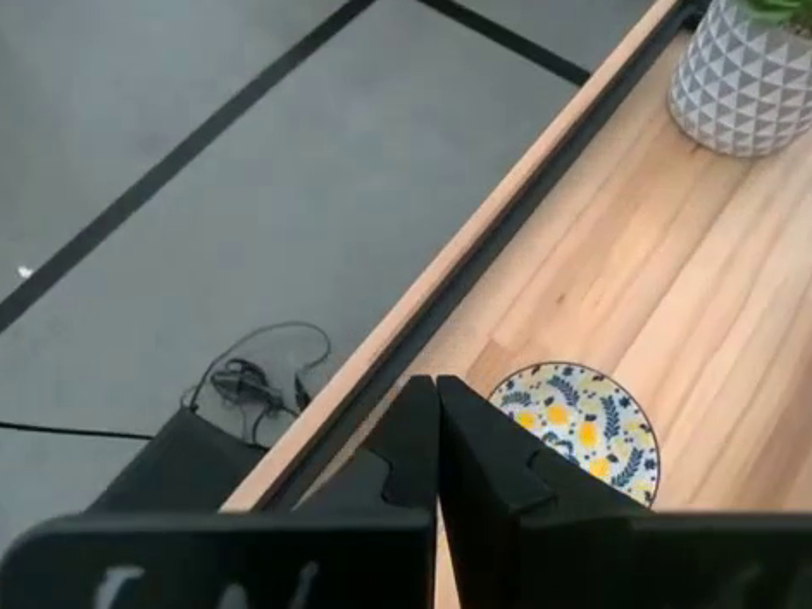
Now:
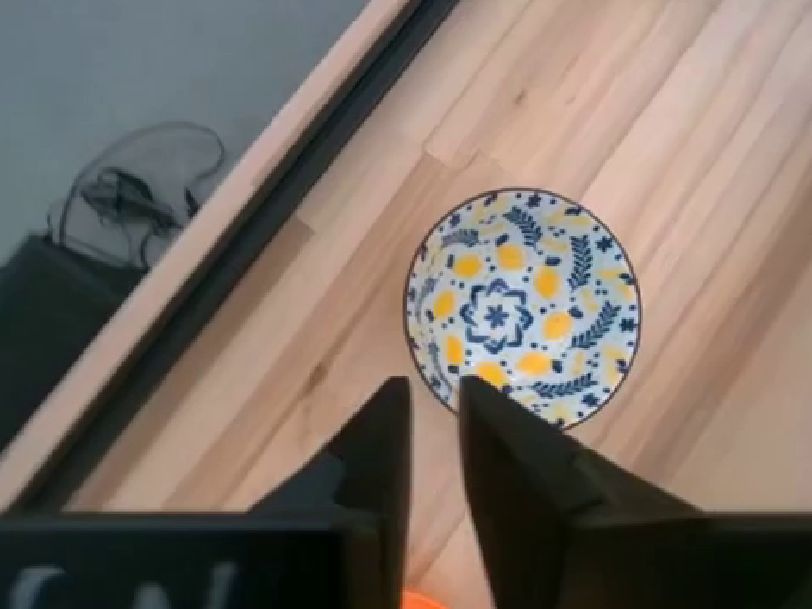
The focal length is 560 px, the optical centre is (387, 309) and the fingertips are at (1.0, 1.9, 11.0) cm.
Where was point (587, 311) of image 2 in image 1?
[620, 456]
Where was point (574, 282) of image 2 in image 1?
[609, 433]
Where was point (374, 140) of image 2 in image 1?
[454, 331]
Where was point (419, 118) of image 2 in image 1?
[486, 315]
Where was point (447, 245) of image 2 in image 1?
[506, 404]
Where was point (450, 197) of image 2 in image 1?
[508, 369]
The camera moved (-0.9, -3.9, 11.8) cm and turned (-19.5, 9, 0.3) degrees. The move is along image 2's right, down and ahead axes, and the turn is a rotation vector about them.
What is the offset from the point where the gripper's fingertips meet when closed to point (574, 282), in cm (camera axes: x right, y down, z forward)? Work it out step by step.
In image 1: (609, 433)
Lens distortion: small
Without the rotation = (609, 433) rotated by (19.5, -9, -0.3) degrees = (509, 238)
Parallax in x = 509 - 574 = -65 px
Pixels from centre = 509 - 387 = 122 px
Depth = (focal length * move right - pixels from centre * move ahead) / parallax = (560 * (-0.9) - 122 * 11.8) / (-65) = (-504 - 1439.6) / (-65) = -1943.6 / (-65) = 29.9 cm
Right of the camera = (x - centre x) * depth / focal length = (574 - 387) * 29.9 / 560 = 10.0 cm
Down from the camera = (y - centre y) * depth / focal length = (282 - 309) * 29.9 / 560 = -1.4 cm
Offset = (right, down, depth) - fingertips = (10.0, -1.4, 29.9) - (1.0, 1.9, 11.0) = (9.0, -3.3, 18.9) cm
Is that point where the fingertips would close? no
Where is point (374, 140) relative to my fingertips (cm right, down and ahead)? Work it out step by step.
In image 1: (454, 331)
Lens distortion: small
Without the rotation = (454, 331) rotated by (19.5, -9, -0.3) degrees = (365, 135)
Parallax in x = 365 - 374 = -9 px, too small to triangulate
Estimated depth ≈ 32.5 cm
Right of the camera = (x - centre x) * depth / focal length = (374 - 387) * 32.5 / 560 = -0.8 cm
Down from the camera = (y - centre y) * depth / focal length = (140 - 309) * 32.5 / 560 = -9.8 cm
Offset = (right, down, depth) - fingertips = (-0.8, -9.8, 32.5) - (1.0, 1.9, 11.0) = (-1.8, -11.7, 21.5) cm
Is that point where the fingertips would close? no
